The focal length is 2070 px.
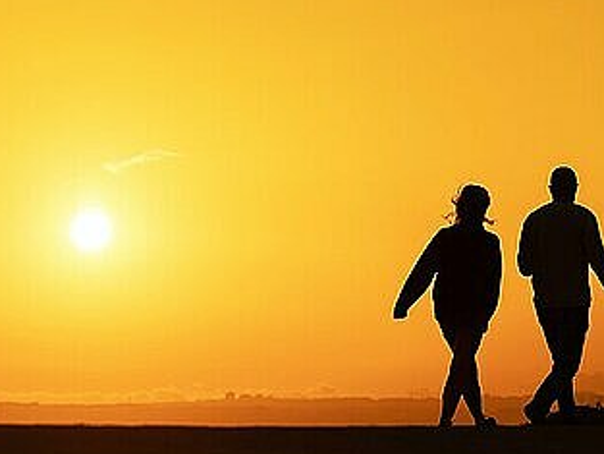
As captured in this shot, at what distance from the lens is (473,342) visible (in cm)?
1806

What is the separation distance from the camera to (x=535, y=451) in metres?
13.8

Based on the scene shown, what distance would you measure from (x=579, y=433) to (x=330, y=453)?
9.36 feet

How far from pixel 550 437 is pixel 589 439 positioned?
10.8 inches

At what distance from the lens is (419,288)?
18343 millimetres

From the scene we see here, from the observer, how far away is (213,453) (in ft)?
42.3

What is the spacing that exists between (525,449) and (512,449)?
0.11m

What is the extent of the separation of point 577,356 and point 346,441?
4410mm

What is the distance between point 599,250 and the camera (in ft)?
58.8

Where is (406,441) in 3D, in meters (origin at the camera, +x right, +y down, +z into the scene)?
(0.71, 1.47, 14.22)

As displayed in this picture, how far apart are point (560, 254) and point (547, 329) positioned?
677 millimetres

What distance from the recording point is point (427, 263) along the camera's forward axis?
18.2 m

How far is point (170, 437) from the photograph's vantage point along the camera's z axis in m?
14.0

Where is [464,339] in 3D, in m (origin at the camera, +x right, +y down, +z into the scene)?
(1.41, 0.97, 18.05)

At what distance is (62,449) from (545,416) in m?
6.27

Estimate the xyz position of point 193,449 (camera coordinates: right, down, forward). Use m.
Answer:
(-0.68, 1.41, 13.13)

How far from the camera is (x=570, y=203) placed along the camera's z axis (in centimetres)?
1807

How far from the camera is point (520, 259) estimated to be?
18.1 metres
